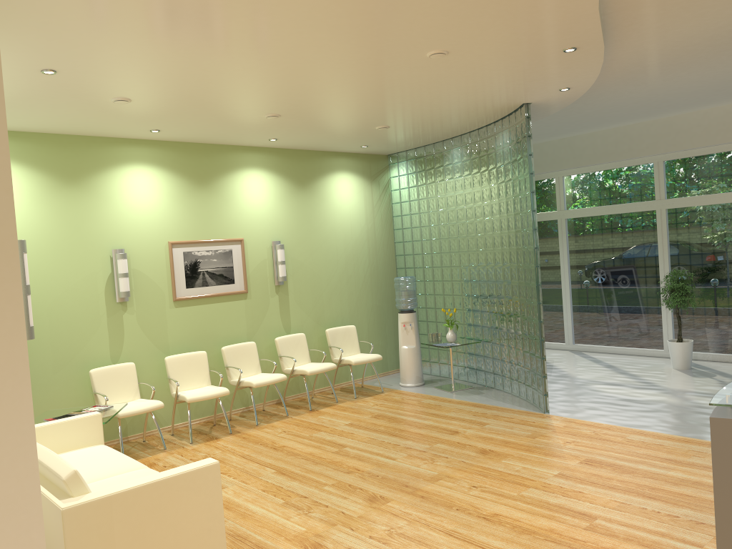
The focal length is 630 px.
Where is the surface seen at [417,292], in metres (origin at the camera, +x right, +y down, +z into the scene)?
(0.76, 0.27, 9.48)

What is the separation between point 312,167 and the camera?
878 centimetres

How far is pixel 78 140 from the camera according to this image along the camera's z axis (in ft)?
22.1

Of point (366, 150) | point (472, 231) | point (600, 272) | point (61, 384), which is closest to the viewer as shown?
point (61, 384)

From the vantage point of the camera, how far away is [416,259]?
9.44 meters

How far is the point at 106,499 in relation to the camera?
3267 millimetres

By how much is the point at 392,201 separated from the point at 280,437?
4.34 meters

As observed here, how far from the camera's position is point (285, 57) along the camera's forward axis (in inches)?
182

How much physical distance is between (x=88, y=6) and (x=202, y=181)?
4219 millimetres

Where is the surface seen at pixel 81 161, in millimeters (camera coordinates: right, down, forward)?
(-3025, -1199, 6749)

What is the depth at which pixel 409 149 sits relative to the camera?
366 inches

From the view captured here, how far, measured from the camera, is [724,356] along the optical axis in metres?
8.84

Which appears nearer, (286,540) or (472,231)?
(286,540)

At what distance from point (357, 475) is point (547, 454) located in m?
1.69

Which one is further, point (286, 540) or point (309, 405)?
point (309, 405)

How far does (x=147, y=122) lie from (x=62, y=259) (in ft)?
5.54

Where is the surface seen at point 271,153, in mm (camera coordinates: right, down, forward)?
(-1246, -1593, 8336)

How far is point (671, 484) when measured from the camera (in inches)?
186

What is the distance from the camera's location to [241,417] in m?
7.67

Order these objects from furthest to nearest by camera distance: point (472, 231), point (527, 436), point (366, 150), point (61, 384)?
point (366, 150) > point (472, 231) > point (61, 384) > point (527, 436)

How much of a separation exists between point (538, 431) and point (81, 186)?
5.36 m

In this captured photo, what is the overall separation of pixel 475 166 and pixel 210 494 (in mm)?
5763
